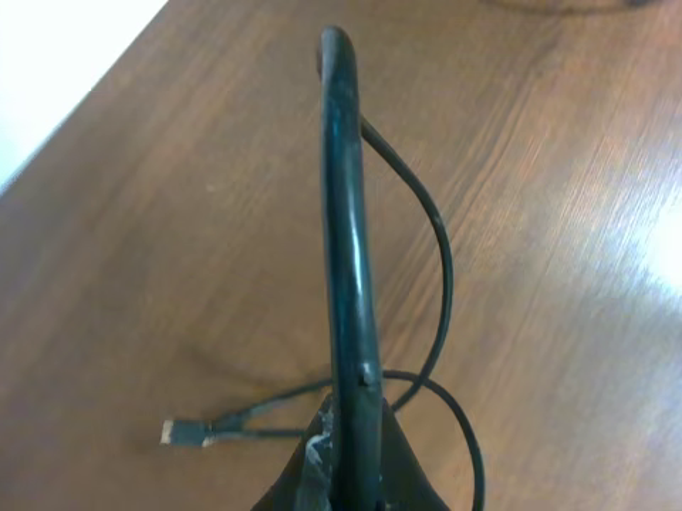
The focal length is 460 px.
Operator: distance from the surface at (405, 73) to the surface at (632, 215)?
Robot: 245 mm
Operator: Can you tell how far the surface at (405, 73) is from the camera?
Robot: 452 mm
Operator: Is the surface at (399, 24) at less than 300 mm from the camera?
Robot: no
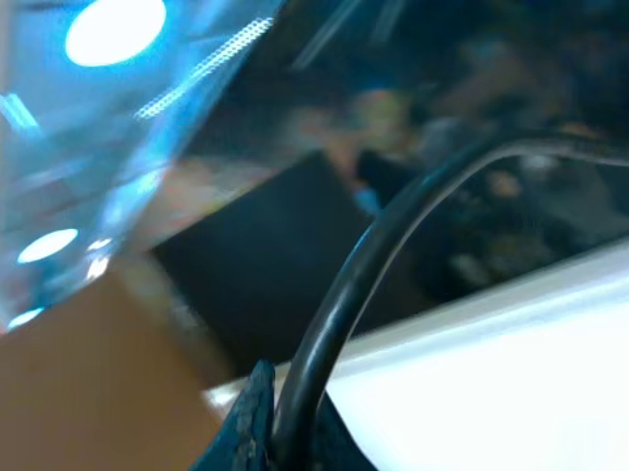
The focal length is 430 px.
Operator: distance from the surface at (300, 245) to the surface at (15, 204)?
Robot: 1018 mm
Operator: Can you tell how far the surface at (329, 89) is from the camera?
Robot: 1216 mm
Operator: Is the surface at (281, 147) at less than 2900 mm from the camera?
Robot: yes
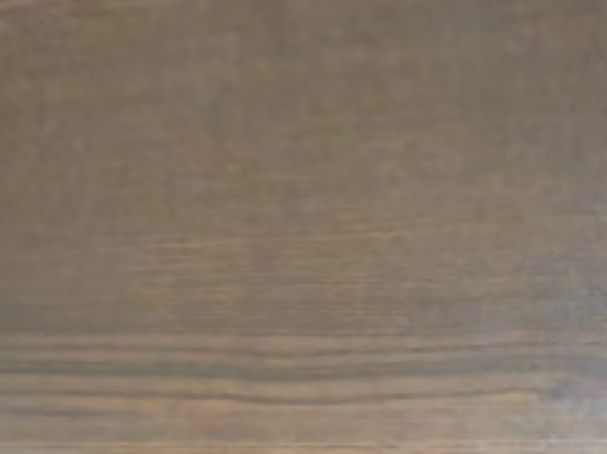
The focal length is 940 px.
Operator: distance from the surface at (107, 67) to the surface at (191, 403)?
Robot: 149 mm
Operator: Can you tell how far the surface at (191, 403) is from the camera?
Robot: 398 mm
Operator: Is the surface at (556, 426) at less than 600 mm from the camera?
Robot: yes
